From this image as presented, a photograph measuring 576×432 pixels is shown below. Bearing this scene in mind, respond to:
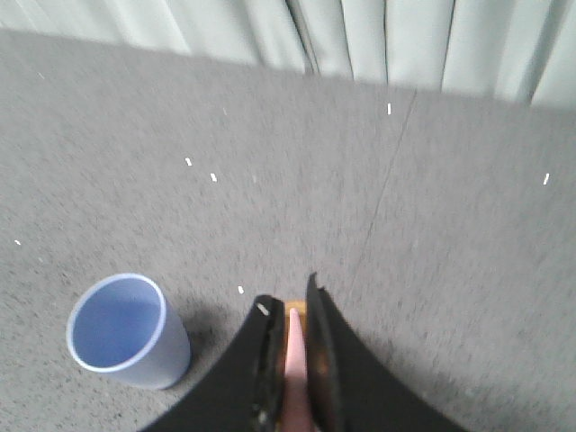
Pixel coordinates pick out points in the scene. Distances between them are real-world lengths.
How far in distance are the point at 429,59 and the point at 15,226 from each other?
1.836 ft

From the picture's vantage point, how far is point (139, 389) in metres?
0.422

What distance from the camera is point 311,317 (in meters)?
0.099

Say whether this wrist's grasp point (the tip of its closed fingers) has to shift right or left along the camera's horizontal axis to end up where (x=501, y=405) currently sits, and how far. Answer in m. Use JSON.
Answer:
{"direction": "right", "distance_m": 0.177}

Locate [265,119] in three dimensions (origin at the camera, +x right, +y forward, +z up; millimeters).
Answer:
(-28, 613, 119)

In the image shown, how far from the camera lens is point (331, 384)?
0.074 m

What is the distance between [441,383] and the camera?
1.272 feet

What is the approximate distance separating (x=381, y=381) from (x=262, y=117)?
22.20 inches

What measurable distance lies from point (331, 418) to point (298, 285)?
0.402 metres

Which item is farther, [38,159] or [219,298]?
[38,159]

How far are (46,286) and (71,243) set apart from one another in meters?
0.057

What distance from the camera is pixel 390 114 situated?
584mm

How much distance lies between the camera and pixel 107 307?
381mm

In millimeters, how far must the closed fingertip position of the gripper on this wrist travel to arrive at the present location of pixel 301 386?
21

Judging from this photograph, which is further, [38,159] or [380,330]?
[38,159]

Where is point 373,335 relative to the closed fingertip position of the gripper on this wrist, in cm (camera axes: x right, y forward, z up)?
(8.0, 30.4, -9.1)

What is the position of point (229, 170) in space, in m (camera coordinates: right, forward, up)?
(-0.072, 0.568, 0.045)

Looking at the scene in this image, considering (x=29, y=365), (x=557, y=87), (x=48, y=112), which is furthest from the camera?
(x=48, y=112)

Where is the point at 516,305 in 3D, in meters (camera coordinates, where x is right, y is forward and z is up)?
(0.216, 0.419, -0.094)

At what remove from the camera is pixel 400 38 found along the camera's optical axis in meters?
0.550

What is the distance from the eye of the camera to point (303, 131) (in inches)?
23.16

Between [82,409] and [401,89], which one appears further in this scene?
[401,89]

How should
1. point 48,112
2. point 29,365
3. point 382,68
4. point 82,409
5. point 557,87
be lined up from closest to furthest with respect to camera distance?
1. point 82,409
2. point 29,365
3. point 557,87
4. point 382,68
5. point 48,112

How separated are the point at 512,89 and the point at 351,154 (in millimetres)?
216

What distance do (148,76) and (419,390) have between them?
1.910ft

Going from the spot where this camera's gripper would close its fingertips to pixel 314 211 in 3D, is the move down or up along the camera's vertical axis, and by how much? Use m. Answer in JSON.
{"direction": "up", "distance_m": 0.026}

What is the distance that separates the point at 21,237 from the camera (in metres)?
0.548
